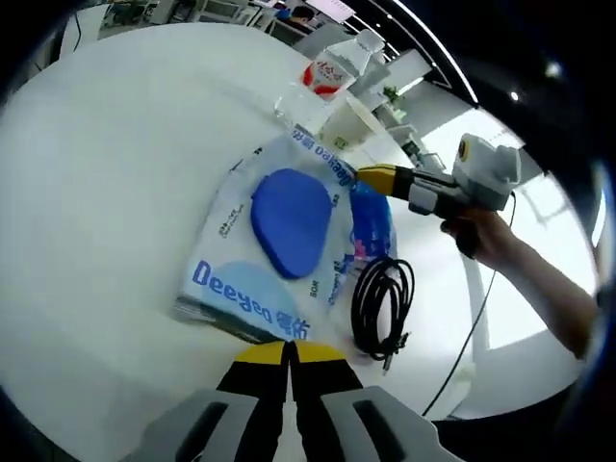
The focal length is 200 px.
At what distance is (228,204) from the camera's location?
142 millimetres

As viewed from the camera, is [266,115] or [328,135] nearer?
[266,115]

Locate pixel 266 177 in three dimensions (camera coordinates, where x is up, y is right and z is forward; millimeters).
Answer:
(58, -30, 171)

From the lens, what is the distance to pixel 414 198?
18.8 centimetres

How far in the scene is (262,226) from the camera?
0.15 meters

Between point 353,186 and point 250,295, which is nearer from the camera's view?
point 250,295

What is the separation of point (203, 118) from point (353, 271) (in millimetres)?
212

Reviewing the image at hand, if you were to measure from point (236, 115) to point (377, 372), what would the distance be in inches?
12.15

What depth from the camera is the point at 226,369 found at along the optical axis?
103 mm

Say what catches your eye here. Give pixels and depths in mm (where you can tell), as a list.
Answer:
- white round table [115, 192]
- small blue packet [371, 223]: 225 mm
- Deeyeo wipes pack [289, 241]: 160 mm
- paper cup [347, 124]: 230 mm
- water bottle [336, 65]
- coiled black cable [382, 303]

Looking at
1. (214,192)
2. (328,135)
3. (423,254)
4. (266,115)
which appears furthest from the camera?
(423,254)

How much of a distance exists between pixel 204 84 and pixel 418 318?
42.5 cm

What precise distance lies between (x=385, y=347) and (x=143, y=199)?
23.6 centimetres

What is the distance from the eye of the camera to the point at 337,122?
9.28 inches

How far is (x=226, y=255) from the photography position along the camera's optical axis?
5.06 inches

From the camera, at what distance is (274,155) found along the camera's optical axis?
18.6 centimetres

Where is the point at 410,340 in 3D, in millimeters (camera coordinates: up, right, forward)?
(-129, 148, 224)

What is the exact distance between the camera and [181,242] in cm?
11.5
